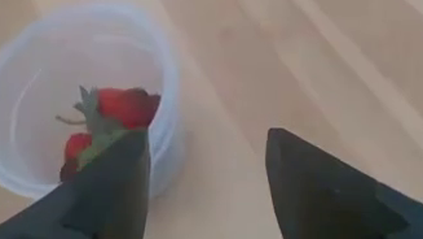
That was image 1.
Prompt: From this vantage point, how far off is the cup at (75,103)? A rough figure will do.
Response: ~10 inches

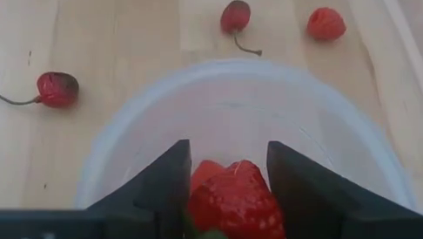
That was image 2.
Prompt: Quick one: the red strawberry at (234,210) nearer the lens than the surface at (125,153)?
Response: yes

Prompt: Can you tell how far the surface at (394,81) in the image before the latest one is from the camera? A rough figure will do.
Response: ~10 inches

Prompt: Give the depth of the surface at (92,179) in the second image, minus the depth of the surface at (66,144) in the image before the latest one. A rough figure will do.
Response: -3 inches

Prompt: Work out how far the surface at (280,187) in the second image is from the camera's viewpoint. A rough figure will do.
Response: ~4 inches

